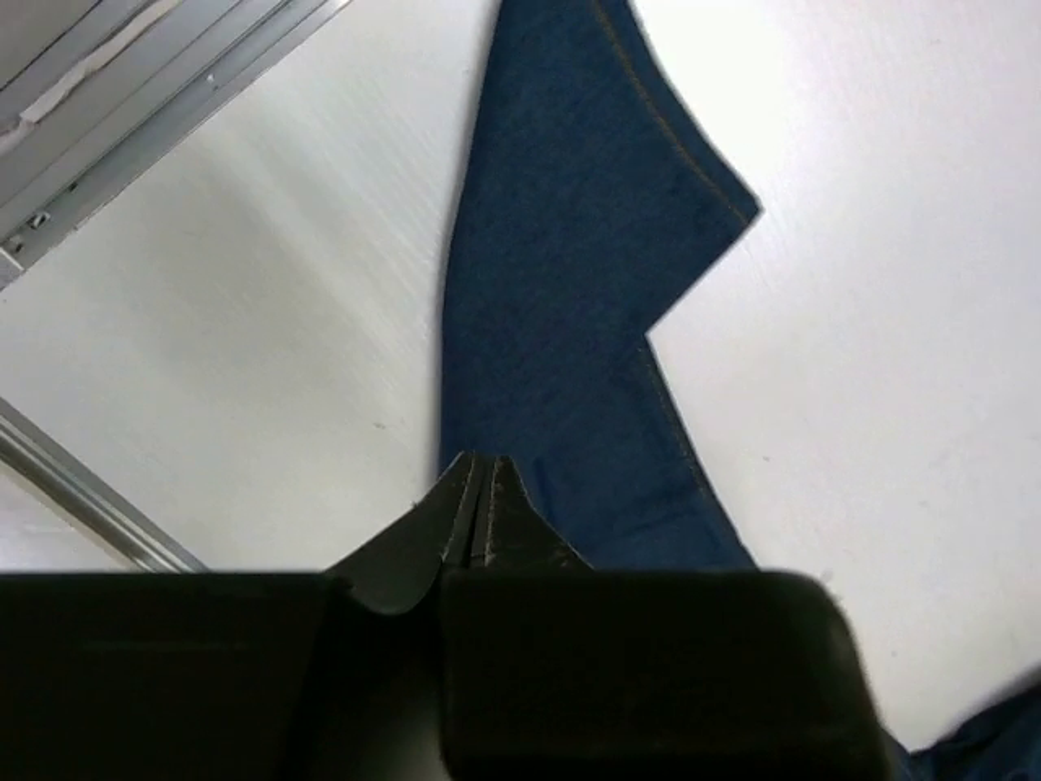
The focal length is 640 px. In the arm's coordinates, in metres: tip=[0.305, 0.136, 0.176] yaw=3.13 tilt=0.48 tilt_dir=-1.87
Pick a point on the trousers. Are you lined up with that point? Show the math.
Trousers: at (597, 202)
Spot straight below the gripper: (448, 286)
Offset right in the image ~ 0.069 m
Offset up in the image ~ 0.037 m
Image right, in the arm's axes = (cos(yaw), sin(yaw)) = (cos(3.13), sin(3.13)) = (-1.000, 0.012)
Image up, in the arm's axes = (-sin(yaw), cos(yaw)) = (-0.012, -1.000)
Move = offset right * image right + offset up * image up = 0.069 * (-1.000, 0.012) + 0.037 * (-0.012, -1.000) = (-0.069, -0.036) m
Goal = tip + move = (0.305, 0.136) + (-0.069, -0.036) = (0.236, 0.100) m
Length of the move = sqrt((-0.069)**2 + (-0.036)**2) = 0.078 m
Lined up (within 0.02 m)? 0.078 >= 0.02, so no
